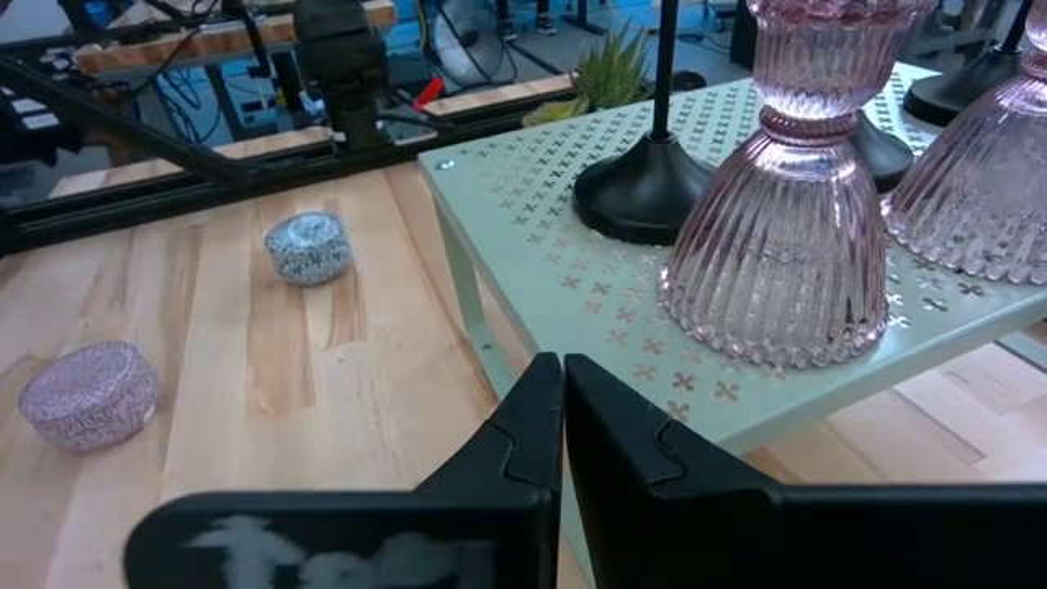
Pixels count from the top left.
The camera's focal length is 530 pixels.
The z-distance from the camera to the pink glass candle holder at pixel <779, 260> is 0.146 meters.
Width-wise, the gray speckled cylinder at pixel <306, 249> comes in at 0.062 meters.
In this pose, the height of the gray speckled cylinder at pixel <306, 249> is 0.042 meters.
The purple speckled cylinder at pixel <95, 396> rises 0.042 meters from the work surface.
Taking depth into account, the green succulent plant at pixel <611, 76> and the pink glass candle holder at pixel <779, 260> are 0.380 meters apart.
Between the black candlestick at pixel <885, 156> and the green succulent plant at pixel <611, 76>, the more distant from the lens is the green succulent plant.
